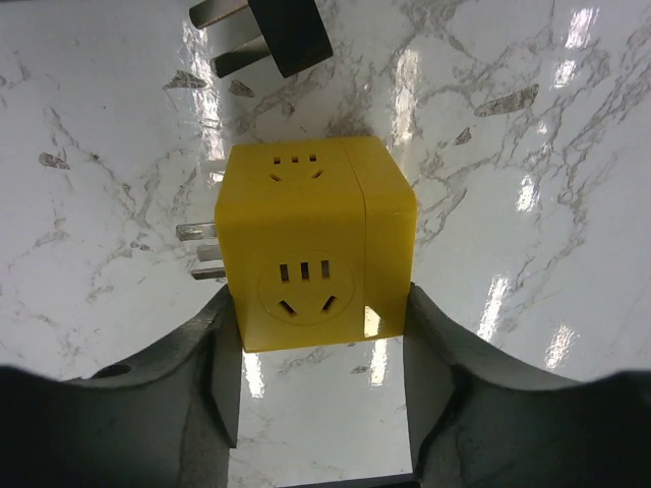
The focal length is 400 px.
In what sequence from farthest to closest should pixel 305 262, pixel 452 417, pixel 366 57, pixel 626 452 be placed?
1. pixel 366 57
2. pixel 305 262
3. pixel 452 417
4. pixel 626 452

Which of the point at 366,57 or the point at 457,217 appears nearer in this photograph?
the point at 366,57

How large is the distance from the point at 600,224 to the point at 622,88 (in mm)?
68

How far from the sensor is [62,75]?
138 millimetres

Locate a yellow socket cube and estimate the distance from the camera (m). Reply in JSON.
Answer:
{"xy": [310, 244], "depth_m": 0.119}

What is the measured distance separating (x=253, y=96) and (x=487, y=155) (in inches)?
3.99

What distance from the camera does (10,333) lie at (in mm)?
200

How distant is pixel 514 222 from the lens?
194 millimetres

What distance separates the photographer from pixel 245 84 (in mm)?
146

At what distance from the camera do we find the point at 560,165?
7.06 inches

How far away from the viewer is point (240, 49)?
0.402 ft

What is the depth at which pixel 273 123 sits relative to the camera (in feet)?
0.51

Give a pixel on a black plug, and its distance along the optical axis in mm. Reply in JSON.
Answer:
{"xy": [275, 36], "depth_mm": 108}

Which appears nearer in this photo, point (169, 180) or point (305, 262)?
point (305, 262)

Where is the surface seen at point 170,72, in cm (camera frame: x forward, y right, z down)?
(14.1, -5.8, -6.2)

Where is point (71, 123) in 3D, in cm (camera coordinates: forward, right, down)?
(14.7, -9.7, -4.5)

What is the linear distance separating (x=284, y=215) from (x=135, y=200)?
88 millimetres

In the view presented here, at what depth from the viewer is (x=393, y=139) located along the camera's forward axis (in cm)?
16.4

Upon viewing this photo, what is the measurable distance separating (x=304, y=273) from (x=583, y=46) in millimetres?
138
